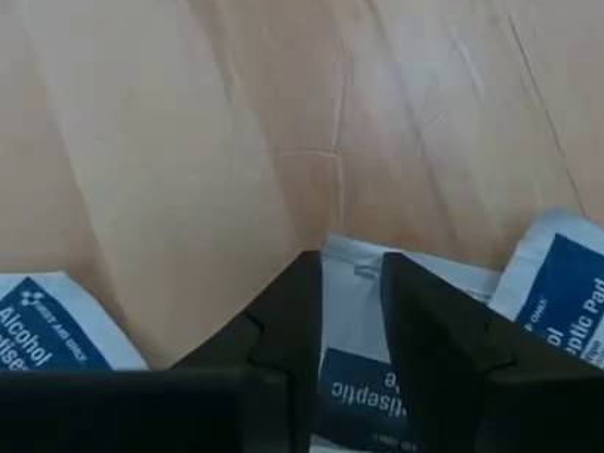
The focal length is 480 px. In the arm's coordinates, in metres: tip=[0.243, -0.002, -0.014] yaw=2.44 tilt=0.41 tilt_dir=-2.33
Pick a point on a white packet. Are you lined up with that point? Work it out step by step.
White packet: pixel (591, 292)
Spot straight below the gripper: (354, 270)
Gap right in the picture: about 0.054 m
Gap up in the picture: about -0.005 m
Picture right, in the arm's axes = (cos(yaw), sin(yaw)) = (cos(2.44), sin(2.44)) = (-0.764, 0.645)
Picture up, in the arm's axes = (-sin(yaw), cos(yaw)) = (-0.645, -0.764)
Move = gap right * picture right + gap up * picture up = 0.054 * (-0.764, 0.645) + (-0.005) * (-0.645, -0.764) = (-0.038, 0.039) m
Goal = tip + move = (0.243, -0.002) + (-0.038, 0.039) = (0.205, 0.037) m
Length of the move = sqrt((-0.038)^2 + 0.039^2) = 0.054 m
Lined up (within 0.02 m)? 0.054 >= 0.02, so no
